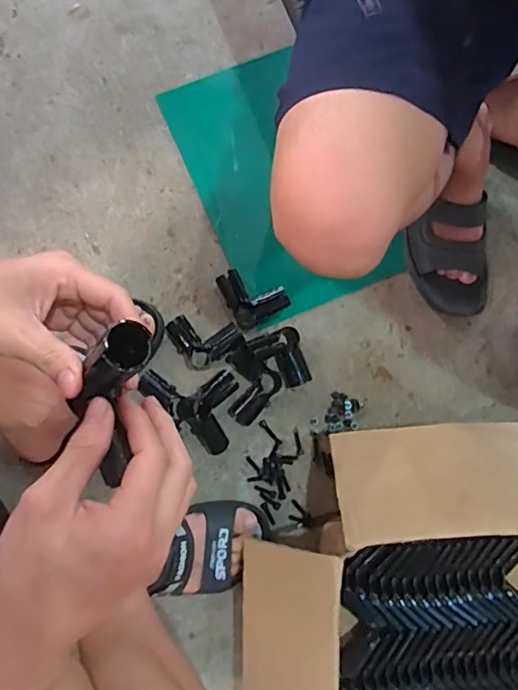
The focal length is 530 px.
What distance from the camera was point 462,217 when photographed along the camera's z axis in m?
0.719

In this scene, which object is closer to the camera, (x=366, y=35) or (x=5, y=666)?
(x=5, y=666)

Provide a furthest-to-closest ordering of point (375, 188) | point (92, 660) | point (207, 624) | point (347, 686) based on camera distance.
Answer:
point (207, 624) → point (347, 686) → point (92, 660) → point (375, 188)

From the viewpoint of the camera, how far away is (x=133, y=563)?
0.283 m

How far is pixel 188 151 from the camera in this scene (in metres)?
0.776

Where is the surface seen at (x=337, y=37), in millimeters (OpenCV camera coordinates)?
(63, -251, 409)

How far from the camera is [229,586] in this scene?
2.273ft

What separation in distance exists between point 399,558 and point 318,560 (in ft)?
0.308

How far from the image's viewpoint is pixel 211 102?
2.556 feet

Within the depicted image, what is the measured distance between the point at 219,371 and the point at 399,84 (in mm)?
448

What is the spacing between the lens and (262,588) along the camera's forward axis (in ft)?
2.124

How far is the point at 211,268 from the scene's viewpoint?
77.0 cm

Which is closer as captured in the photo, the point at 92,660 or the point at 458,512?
the point at 92,660

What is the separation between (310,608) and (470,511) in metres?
0.207

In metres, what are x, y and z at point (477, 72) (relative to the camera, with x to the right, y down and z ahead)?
(0.204, -0.258, 0.480)

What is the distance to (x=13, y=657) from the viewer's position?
27.8 centimetres

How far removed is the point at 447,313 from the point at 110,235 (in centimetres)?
50.4

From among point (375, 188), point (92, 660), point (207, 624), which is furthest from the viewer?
point (207, 624)

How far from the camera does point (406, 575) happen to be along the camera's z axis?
0.619 metres

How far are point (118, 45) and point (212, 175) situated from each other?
0.270m

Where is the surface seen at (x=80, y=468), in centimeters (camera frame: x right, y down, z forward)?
(-10.0, 6.6, 30.1)

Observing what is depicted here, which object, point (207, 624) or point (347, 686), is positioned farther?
point (207, 624)

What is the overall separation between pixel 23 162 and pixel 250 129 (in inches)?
13.56
